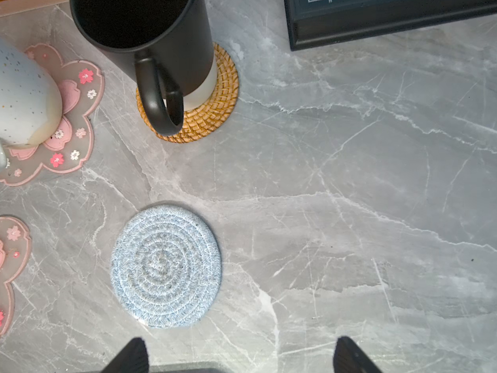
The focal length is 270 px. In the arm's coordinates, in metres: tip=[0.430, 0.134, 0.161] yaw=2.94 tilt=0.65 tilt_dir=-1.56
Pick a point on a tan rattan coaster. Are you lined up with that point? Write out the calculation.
Tan rattan coaster: pixel (223, 91)
Spot straight below the gripper: (263, 287)
Gap right in the image: about -0.036 m
Gap up in the image: about 0.175 m
Image right, in the arm's axes = (cos(yaw), sin(yaw)) = (cos(2.94), sin(2.94)) = (-0.980, 0.200)
Image up, in the arm's axes = (-sin(yaw), cos(yaw)) = (-0.200, -0.980)
Move = gap right * image right + gap up * image up = -0.036 * (-0.980, 0.200) + 0.175 * (-0.200, -0.980) = (0.000, -0.179) m
Goal = tip + move = (0.430, 0.134) + (0.000, -0.179) = (0.430, -0.045) m
Length of the move = sqrt(0.000^2 + (-0.179)^2) = 0.179 m
Lined up (within 0.02 m)? 0.179 >= 0.02, so no
